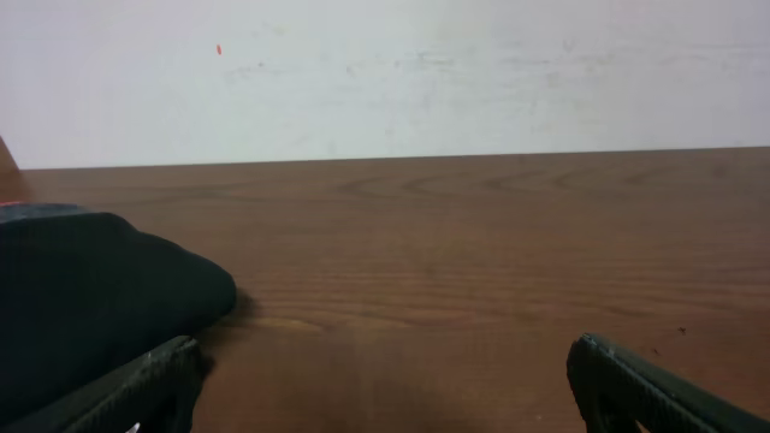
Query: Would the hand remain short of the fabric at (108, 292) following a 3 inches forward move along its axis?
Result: yes
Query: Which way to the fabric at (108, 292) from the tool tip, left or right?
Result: left
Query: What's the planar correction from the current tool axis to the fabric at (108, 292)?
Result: 6.4 inches left, 2.6 inches down
